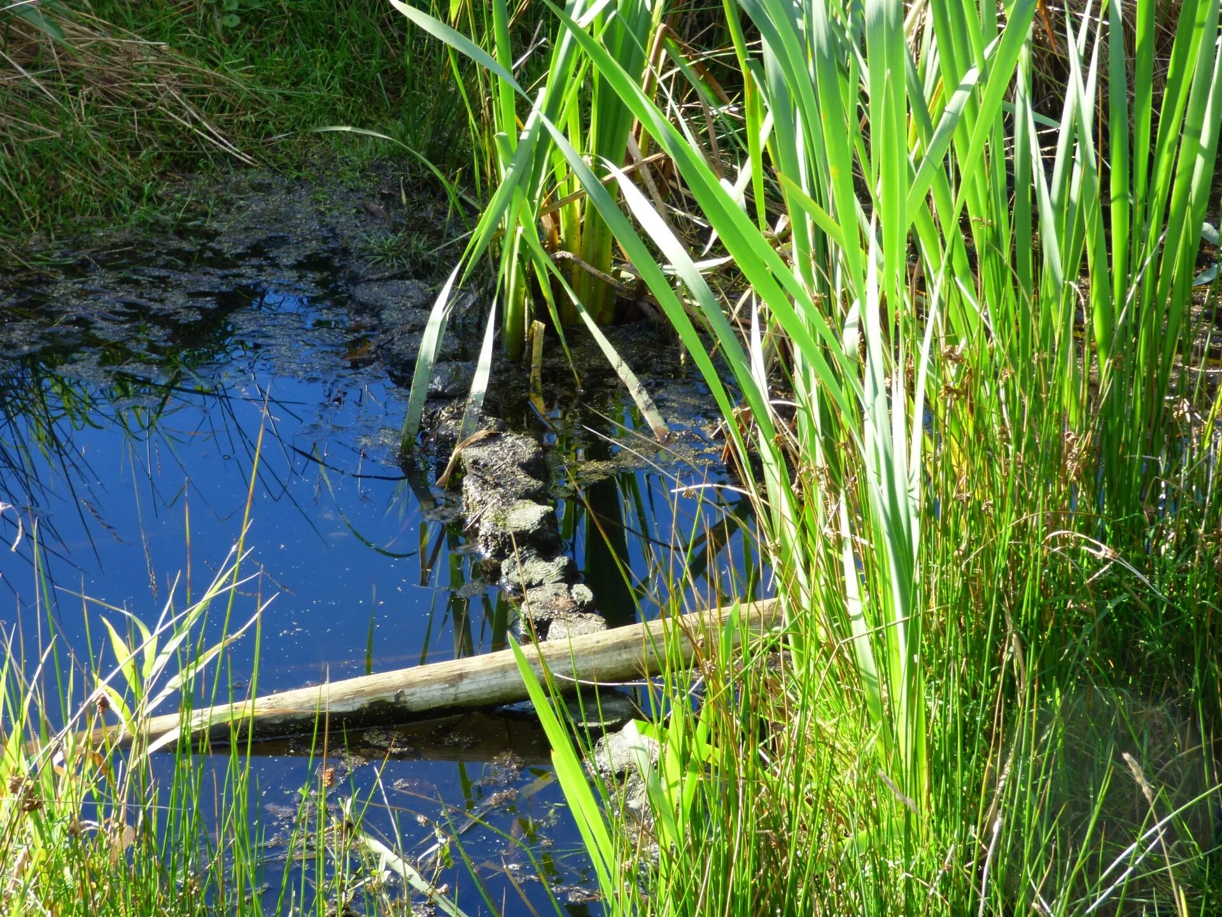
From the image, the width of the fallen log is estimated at 0.08 meters.
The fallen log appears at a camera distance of 3.23 meters.
